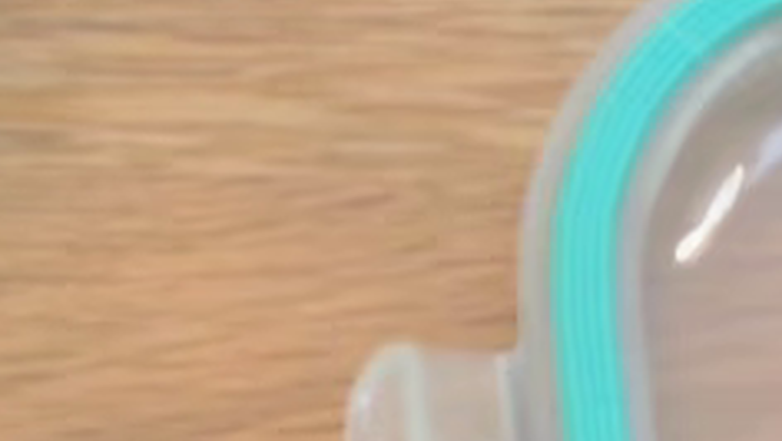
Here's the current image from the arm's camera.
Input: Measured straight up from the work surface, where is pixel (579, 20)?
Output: 0 centimetres
